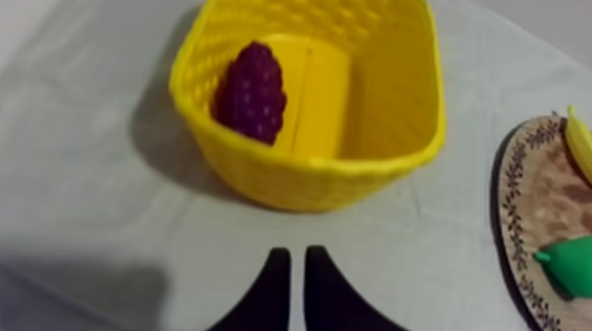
depth to pixel (488, 282) (centimetres) = 34
the yellow basket at (314, 162) to pixel (263, 224) dist (centimetres) = 11
nearest pick (pixel (61, 215), the yellow basket at (314, 162)) = yellow basket at (314, 162)
pixel (283, 167) z-depth (centimetres) = 25
